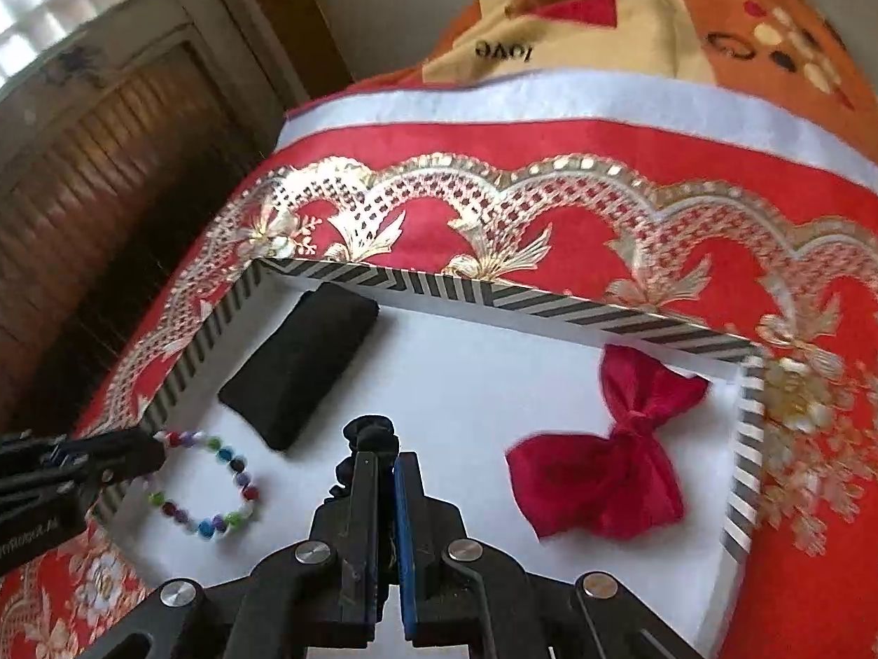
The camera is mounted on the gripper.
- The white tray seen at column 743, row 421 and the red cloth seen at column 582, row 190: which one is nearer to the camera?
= white tray
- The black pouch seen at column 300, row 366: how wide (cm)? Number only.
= 4.8
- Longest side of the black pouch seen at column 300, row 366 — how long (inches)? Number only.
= 4.0
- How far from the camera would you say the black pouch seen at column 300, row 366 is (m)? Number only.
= 0.245
